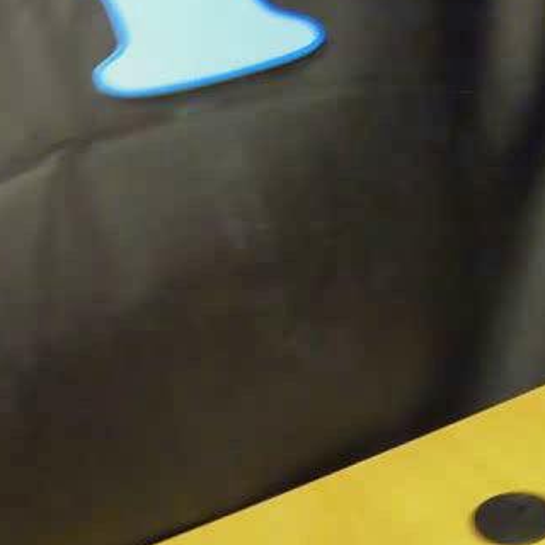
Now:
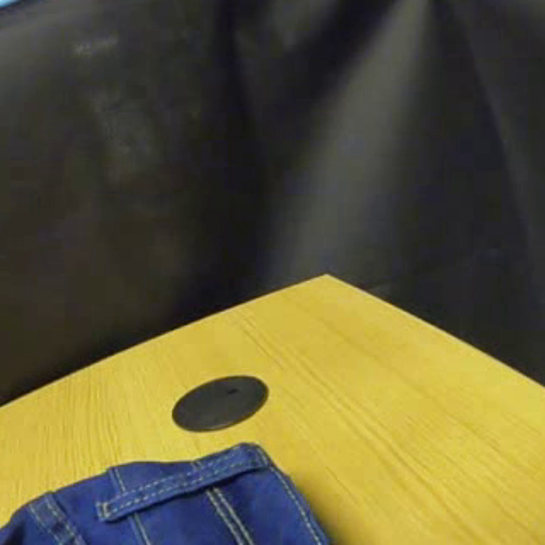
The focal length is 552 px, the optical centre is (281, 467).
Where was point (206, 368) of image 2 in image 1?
[480, 482]
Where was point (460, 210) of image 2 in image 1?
out of view
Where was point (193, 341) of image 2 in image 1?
[450, 451]
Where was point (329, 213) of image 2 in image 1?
[537, 320]
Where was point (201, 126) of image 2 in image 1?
[438, 233]
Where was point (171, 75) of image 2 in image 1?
[410, 178]
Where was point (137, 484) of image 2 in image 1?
out of view
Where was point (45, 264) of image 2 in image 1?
[302, 365]
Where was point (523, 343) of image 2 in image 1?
out of view
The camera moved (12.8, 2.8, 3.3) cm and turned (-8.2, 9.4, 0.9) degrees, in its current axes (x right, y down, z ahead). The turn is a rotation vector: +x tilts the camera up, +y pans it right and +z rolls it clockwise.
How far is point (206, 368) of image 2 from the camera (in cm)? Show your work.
In image 1: (480, 482)
Lens distortion: too large to triangulate
Estimated depth ~ 35.2 cm
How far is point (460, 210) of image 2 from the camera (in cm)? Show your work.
In image 1: out of view, so can't triangulate
Estimated depth ~ 50.1 cm
